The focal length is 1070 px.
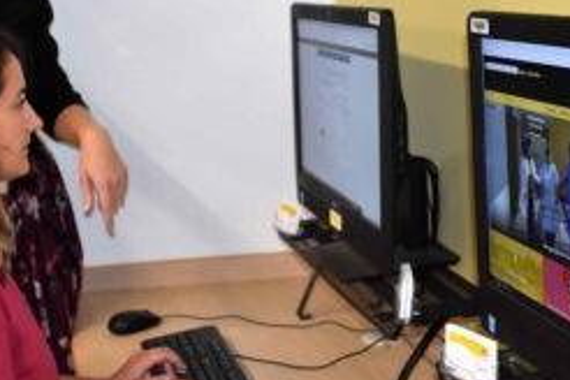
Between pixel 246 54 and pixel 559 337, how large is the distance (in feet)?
4.46

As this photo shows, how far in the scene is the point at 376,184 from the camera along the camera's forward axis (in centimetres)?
160

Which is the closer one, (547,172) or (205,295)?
(547,172)

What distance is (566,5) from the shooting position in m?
1.48

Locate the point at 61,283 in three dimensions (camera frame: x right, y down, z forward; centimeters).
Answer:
(-41, 17, 196)

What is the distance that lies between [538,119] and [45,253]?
1068mm

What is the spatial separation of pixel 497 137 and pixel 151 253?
1301 mm

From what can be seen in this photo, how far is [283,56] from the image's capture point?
2424 mm

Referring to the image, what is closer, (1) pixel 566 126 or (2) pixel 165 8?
(1) pixel 566 126

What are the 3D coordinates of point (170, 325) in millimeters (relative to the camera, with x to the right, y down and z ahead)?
(-218, 256, 2028)

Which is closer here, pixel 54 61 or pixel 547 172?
pixel 547 172

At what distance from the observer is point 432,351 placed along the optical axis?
1.74 m

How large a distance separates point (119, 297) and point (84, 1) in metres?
0.65

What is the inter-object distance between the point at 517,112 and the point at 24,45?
1121 mm

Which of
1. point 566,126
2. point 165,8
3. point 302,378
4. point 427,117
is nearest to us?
point 566,126

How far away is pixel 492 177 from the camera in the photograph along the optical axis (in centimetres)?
129

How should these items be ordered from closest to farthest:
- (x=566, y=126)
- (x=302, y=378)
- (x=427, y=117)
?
(x=566, y=126), (x=302, y=378), (x=427, y=117)

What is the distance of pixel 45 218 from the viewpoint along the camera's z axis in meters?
1.94

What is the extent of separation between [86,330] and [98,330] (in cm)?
2

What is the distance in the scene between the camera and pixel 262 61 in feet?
7.93

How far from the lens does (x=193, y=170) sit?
2.42 metres

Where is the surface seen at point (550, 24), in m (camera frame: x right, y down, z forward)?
(0.27, -0.17, 1.09)

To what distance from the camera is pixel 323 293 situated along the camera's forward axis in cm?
214
